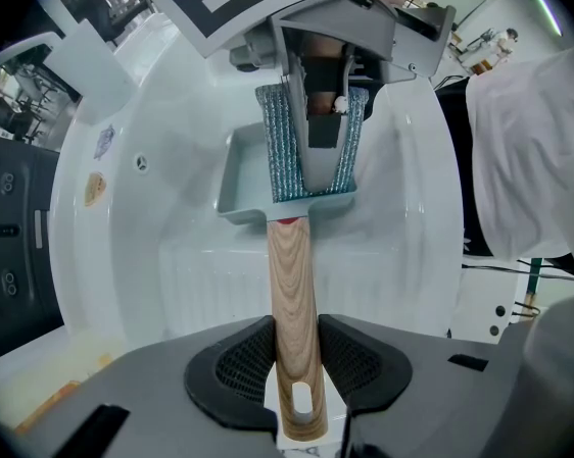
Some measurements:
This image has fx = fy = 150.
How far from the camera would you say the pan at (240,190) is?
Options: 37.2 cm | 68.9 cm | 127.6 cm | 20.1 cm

20.1 cm

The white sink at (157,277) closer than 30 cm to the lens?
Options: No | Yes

Yes

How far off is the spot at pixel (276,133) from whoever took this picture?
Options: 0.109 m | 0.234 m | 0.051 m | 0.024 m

0.109 m

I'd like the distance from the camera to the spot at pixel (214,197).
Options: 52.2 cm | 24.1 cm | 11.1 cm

24.1 cm

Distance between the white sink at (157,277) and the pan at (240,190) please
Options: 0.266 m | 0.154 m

0.154 m

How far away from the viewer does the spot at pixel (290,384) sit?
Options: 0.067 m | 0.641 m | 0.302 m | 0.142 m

0.067 m

